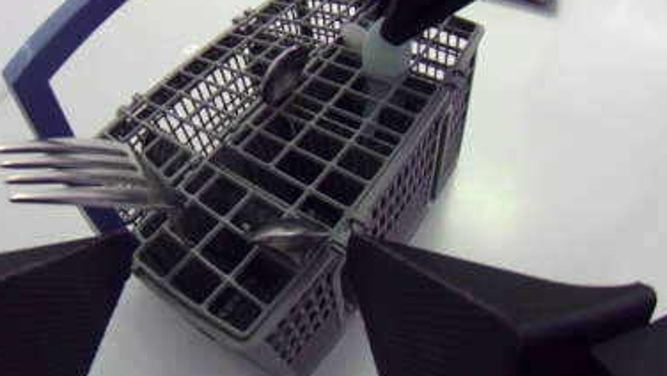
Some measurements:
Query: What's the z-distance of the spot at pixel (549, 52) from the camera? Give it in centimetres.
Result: 38.4
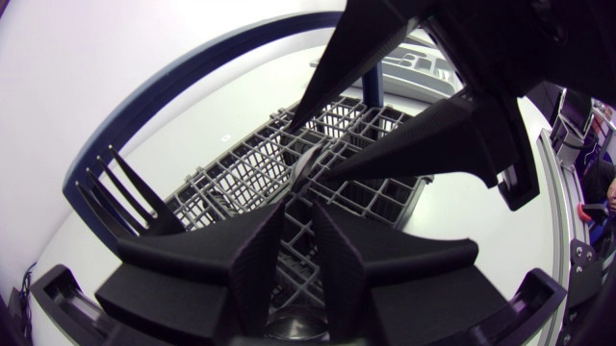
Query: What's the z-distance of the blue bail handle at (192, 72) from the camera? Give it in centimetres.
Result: 7.0
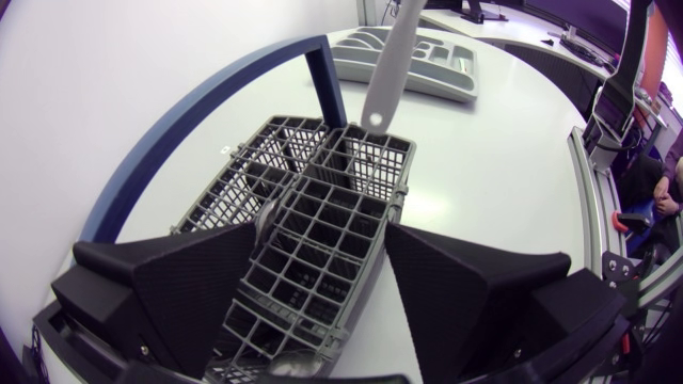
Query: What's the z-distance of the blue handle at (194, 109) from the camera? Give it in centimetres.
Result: 8.0
